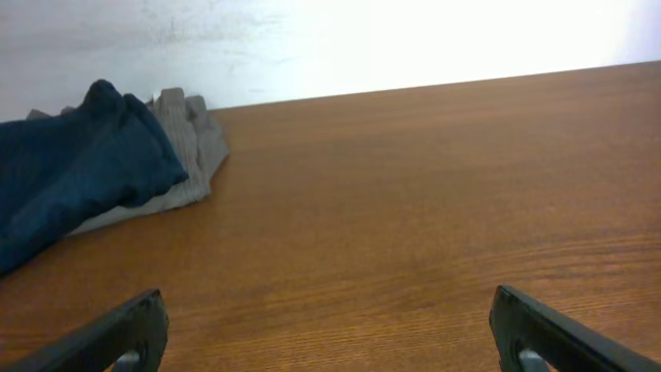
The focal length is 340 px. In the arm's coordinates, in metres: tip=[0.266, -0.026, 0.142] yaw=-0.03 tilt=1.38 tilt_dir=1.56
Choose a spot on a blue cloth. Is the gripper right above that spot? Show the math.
Blue cloth: pixel (90, 161)
Spot straight below the gripper: below the picture
Gap right in the picture ≈ -0.250 m
Gap up in the picture ≈ 0.226 m
Picture right, in the arm's axes = (cos(yaw), sin(yaw)) = (cos(-0.03), sin(-0.03)) = (1.000, -0.030)
Picture up, in the arm's axes = (-sin(yaw), cos(yaw)) = (0.030, 1.000)
Move = gap right × picture right + gap up × picture up = -0.250 × (1.000, -0.030) + 0.226 × (0.030, 1.000) = (-0.243, 0.234) m
Goal = tip + move = (0.266, -0.026) + (-0.243, 0.234) = (0.023, 0.208) m
Length of the move = √((-0.243)² + 0.234²) = 0.337 m
Lined up (within 0.02 m)? 0.337 ≥ 0.02, so no
